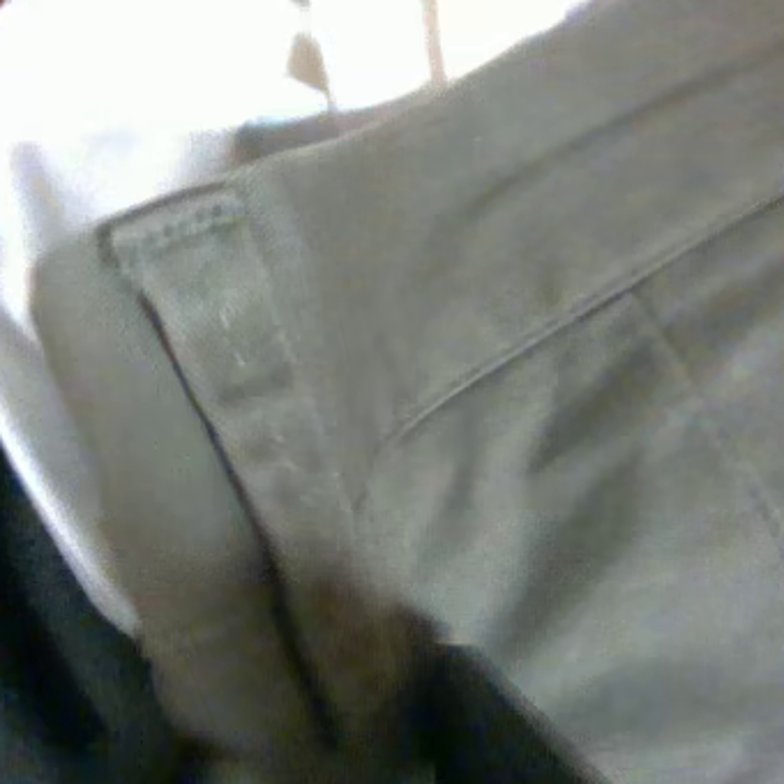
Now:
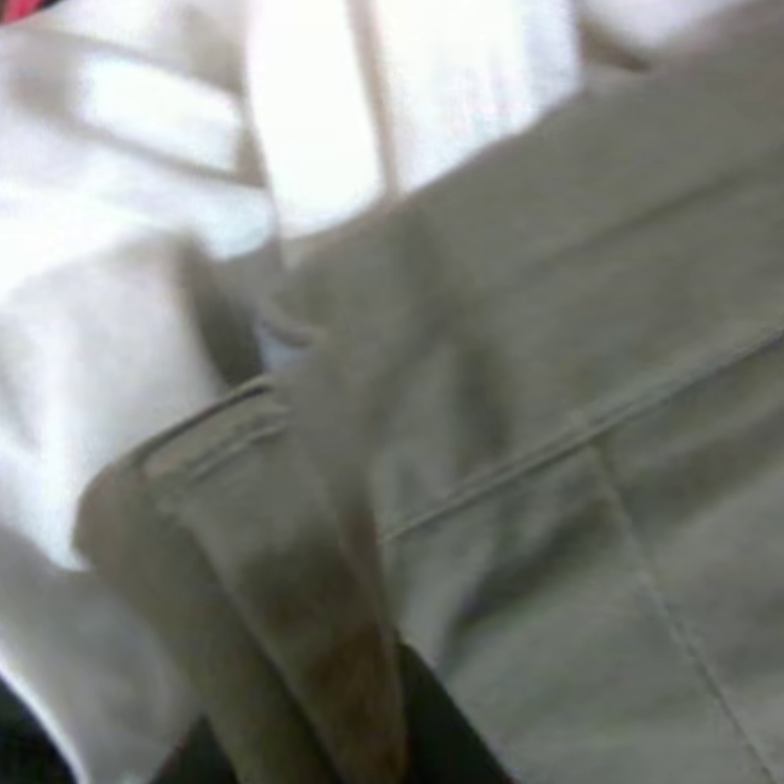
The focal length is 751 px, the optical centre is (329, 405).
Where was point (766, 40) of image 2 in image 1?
out of view
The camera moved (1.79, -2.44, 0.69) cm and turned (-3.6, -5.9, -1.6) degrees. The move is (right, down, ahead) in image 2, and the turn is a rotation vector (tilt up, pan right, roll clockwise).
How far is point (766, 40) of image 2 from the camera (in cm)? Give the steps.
In image 1: out of view, so can't triangulate
Estimated depth ≈ 10.3 cm
